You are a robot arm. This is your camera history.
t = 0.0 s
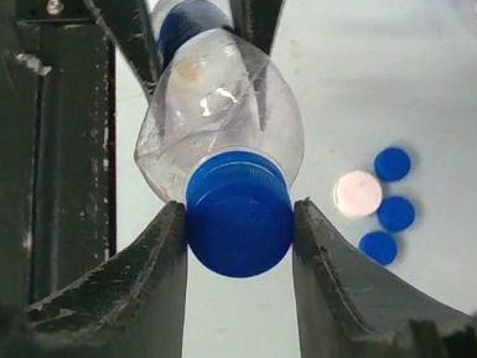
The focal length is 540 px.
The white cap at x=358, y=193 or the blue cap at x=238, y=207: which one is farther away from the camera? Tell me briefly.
My answer is the white cap.
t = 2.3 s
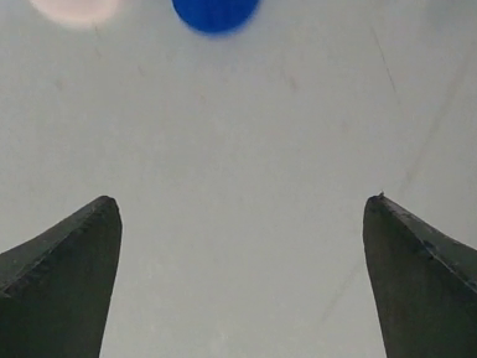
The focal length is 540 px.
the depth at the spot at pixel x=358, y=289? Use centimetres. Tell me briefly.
Its depth is about 22 centimeters.
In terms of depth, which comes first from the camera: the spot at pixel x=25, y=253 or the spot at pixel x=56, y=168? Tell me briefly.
The spot at pixel x=25, y=253 is closest.
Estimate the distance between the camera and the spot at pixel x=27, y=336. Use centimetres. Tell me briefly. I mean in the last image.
The spot at pixel x=27, y=336 sits about 9 centimeters away.
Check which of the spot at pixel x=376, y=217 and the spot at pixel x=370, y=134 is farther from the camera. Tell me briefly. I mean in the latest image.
The spot at pixel x=370, y=134 lies farther out.
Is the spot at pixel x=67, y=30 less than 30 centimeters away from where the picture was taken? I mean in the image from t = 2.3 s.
yep
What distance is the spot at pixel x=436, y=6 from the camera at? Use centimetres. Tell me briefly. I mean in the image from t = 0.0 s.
51 centimeters.
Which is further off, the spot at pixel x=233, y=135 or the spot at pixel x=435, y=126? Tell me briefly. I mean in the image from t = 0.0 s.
The spot at pixel x=435, y=126 is farther.
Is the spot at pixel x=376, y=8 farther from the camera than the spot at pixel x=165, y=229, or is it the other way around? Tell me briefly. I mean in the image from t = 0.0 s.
The farther one is the spot at pixel x=376, y=8.
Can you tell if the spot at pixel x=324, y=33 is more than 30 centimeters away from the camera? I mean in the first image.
yep
